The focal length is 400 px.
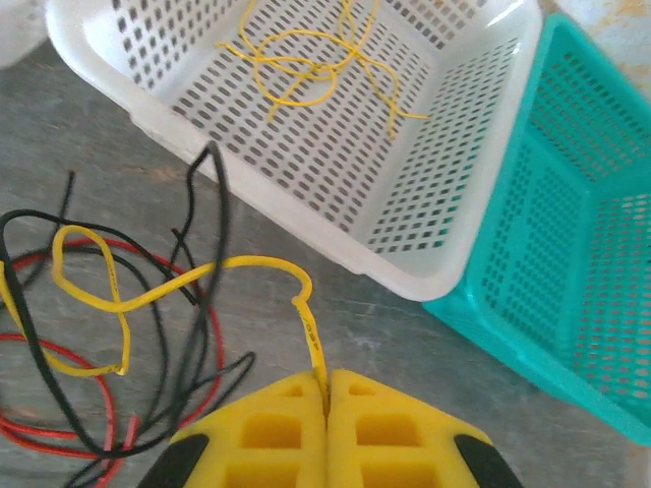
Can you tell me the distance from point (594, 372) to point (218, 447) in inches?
17.53

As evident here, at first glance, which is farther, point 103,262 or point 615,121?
point 615,121

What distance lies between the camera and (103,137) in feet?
0.905

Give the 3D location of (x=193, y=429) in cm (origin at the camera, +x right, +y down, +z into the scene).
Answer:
(-2.2, 3.1, 6.5)

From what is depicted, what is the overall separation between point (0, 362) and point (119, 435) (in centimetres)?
7.9

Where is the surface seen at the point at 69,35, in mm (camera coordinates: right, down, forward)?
(-119, -94, 180)

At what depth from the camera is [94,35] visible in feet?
0.651

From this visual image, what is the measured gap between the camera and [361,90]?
1.260 feet

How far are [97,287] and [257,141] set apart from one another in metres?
0.160

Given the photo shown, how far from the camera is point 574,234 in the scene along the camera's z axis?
0.488m

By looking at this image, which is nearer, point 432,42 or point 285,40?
point 285,40

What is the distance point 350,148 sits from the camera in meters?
0.360

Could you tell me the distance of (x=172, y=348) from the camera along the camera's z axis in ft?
0.866

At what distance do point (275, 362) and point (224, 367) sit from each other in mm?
37

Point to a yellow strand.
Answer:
(254,262)

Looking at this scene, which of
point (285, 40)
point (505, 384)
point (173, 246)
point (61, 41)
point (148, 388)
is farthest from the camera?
point (505, 384)

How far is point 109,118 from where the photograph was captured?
0.281 meters

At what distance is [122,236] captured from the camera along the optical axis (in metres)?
0.266
